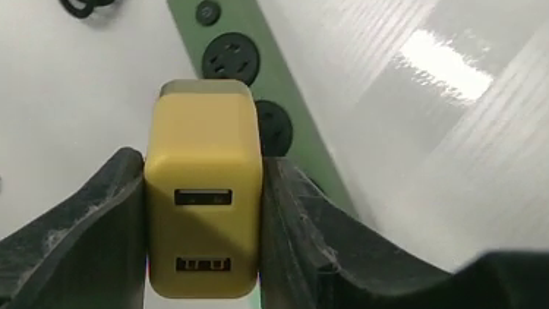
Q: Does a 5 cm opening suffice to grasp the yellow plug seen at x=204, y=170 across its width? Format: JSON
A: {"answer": true}
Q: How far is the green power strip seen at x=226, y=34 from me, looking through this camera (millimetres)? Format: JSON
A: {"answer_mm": 334}
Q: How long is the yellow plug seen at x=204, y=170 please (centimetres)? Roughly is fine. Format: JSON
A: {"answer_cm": 6}
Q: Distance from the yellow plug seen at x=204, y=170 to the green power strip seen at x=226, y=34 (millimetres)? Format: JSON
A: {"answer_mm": 219}
